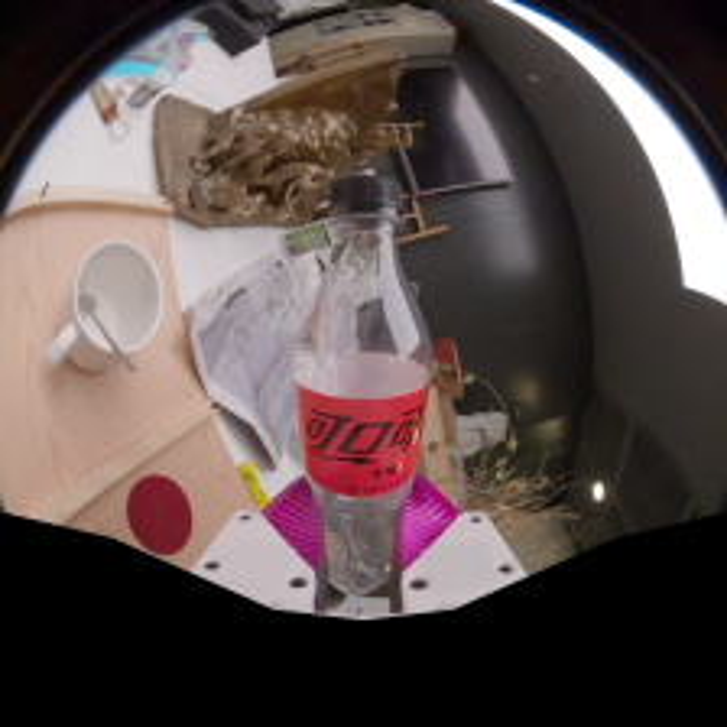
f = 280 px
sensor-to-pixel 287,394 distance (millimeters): 495
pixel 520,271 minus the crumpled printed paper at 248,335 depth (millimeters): 1619
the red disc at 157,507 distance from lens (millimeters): 196
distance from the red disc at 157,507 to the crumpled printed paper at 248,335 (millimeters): 300
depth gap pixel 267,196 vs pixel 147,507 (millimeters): 287
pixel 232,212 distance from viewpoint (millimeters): 369
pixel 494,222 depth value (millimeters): 1955
